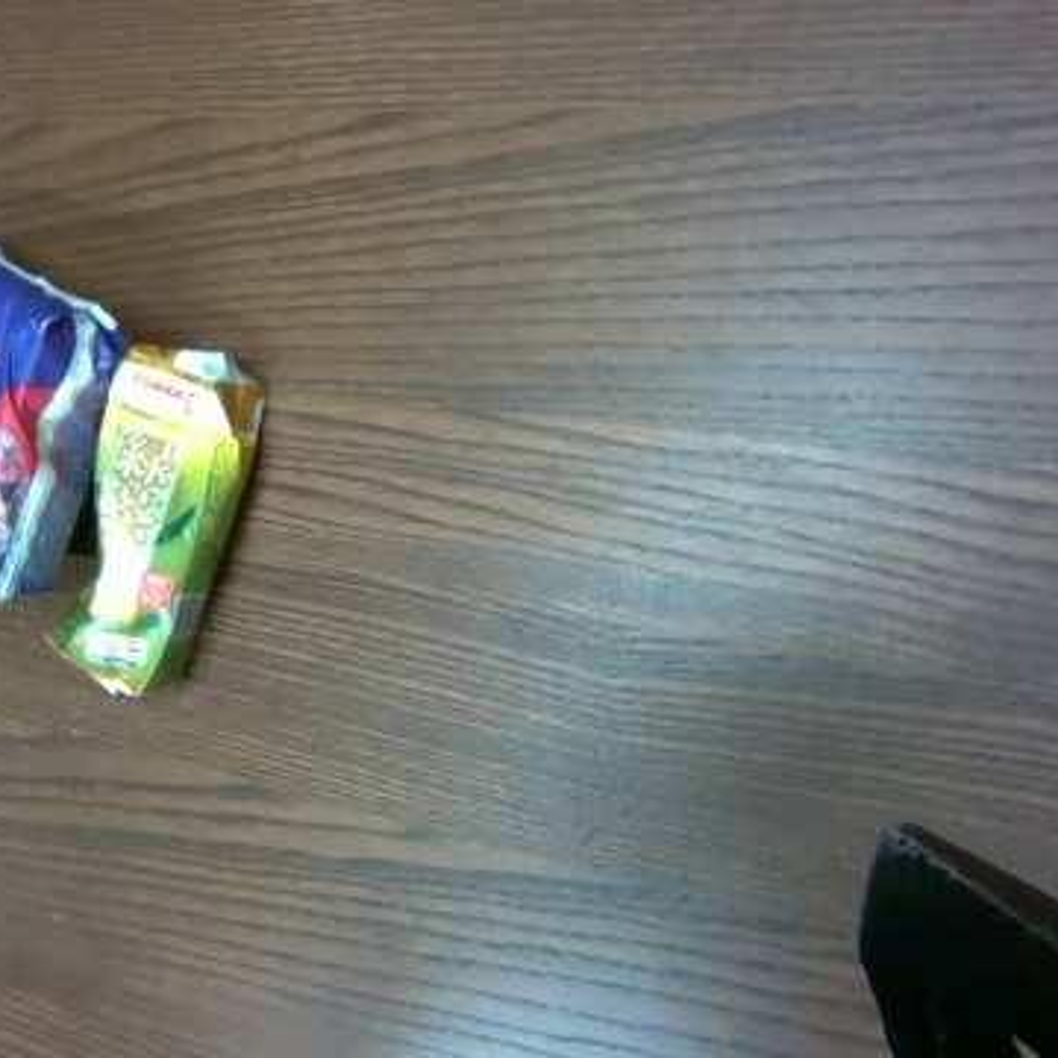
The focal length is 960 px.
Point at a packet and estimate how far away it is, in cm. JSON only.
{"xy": [180, 427], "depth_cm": 37.7}
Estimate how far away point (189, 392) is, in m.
0.38
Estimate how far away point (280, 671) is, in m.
0.40
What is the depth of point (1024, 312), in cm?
30.8
